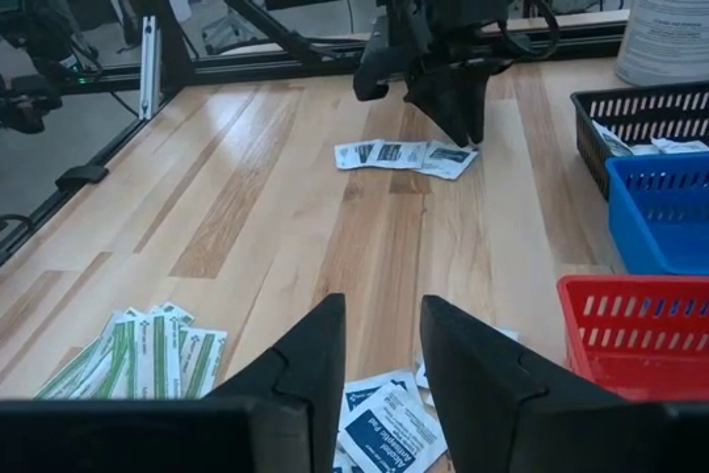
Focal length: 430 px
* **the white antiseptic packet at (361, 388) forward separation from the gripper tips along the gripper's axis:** 11 cm
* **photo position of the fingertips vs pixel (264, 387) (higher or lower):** higher
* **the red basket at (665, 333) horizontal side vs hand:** right
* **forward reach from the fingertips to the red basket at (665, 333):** 11 cm
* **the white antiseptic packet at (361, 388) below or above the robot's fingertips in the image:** below
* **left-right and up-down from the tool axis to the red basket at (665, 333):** right by 17 cm; down by 8 cm
